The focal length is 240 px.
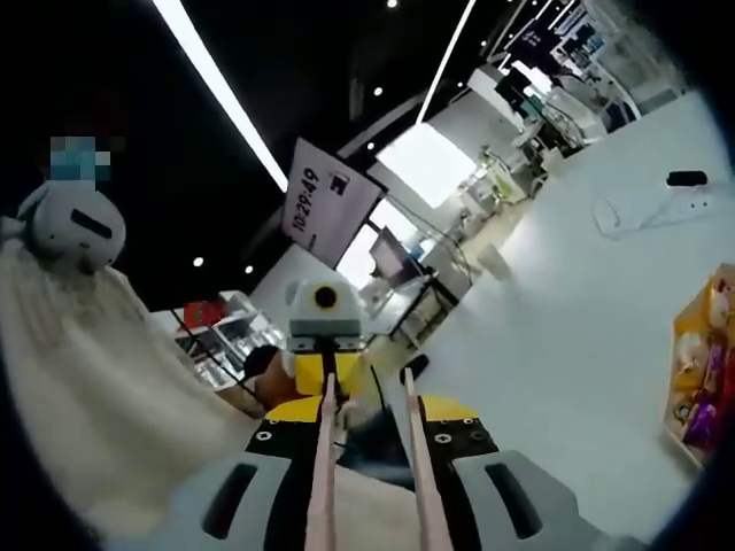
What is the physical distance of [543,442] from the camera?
184 millimetres

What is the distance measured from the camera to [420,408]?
8.9cm

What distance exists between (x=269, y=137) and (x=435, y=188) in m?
3.194

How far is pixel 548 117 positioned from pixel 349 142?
3347mm

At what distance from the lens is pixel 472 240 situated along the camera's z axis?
3478mm

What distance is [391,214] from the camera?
421.7 centimetres

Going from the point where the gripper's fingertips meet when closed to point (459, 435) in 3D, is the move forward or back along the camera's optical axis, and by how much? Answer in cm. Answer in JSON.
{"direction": "back", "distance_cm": 6.0}

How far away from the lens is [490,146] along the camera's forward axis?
3120 mm

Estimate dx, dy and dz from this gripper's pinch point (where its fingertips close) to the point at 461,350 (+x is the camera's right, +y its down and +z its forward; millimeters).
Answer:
(177, 83, 348)

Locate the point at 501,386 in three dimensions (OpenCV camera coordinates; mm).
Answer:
(200, 156, 315)

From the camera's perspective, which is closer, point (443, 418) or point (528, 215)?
point (443, 418)

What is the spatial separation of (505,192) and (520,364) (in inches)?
154.16

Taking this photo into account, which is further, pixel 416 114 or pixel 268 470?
pixel 416 114

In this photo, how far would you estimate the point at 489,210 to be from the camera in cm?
372.7

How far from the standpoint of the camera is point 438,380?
45.9 centimetres

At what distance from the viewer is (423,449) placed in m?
0.064

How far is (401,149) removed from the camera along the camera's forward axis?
4.492m

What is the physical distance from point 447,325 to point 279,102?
122.08 inches

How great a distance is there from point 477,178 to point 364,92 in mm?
2413

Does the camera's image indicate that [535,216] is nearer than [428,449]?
No

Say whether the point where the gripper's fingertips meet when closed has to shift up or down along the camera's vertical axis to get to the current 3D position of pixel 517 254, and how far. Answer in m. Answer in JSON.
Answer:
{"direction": "up", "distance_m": 0.138}

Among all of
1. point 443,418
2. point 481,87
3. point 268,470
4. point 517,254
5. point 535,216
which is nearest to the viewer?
point 268,470

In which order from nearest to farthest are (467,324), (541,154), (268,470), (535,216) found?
(268,470) → (467,324) → (535,216) → (541,154)

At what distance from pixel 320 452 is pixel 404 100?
5.147 m

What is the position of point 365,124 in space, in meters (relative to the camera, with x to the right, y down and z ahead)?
(-0.093, -2.862, 3.688)

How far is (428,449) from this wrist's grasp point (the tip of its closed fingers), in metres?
0.065

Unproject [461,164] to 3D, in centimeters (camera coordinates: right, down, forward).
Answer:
(184.5, -246.5, 434.0)
